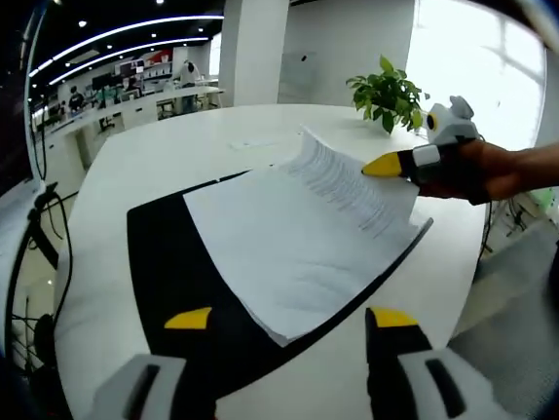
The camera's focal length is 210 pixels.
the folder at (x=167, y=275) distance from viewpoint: 21.2 centimetres
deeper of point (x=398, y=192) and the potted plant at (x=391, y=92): The potted plant at (x=391, y=92)
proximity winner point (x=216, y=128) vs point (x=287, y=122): Point (x=216, y=128)
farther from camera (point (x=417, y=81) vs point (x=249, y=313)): Point (x=417, y=81)
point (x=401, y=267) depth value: 24.2 centimetres
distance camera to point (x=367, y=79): 77.6 centimetres
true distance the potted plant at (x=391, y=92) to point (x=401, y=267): 82.9 centimetres
